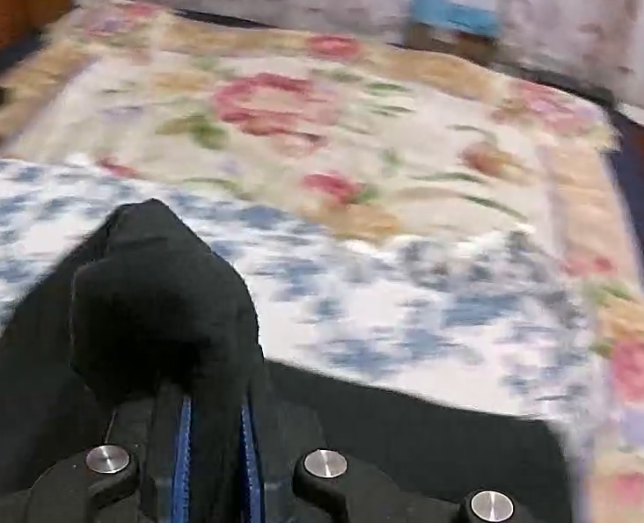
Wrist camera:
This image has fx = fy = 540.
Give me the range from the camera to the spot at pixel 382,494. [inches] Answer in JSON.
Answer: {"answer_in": 3}
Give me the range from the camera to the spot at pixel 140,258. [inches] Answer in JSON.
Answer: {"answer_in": 4}
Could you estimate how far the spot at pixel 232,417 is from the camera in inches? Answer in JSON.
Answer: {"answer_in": 4}
